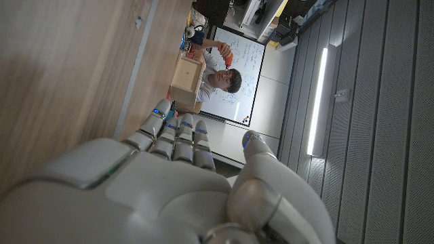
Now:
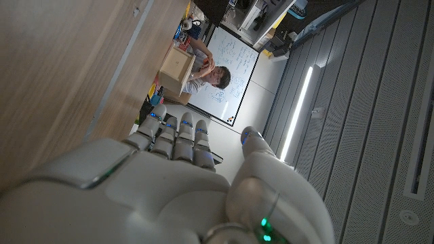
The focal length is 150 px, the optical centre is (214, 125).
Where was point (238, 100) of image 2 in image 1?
[250, 98]
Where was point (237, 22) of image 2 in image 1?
[237, 19]
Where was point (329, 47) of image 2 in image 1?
[342, 22]
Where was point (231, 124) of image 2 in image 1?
[247, 124]
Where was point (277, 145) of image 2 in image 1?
[301, 137]
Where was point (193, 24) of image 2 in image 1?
[195, 30]
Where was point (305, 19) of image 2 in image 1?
[309, 0]
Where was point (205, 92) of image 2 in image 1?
[215, 97]
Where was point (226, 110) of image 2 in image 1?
[239, 110]
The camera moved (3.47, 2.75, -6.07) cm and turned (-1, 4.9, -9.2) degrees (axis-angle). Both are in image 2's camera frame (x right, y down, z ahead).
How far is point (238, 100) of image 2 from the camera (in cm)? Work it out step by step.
In image 1: (250, 98)
Lens distortion: small
Without the rotation = (250, 98) rotated by (1, -4.9, 9.2) degrees = (241, 101)
Disparity in x = 241 - 238 = 3 px, too small to triangulate
Depth by eye: about 223.3 cm
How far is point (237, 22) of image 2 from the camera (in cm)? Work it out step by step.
In image 1: (237, 19)
Lens distortion: small, but non-square pixels can throw off triangulation
Depth by eye: about 217.7 cm
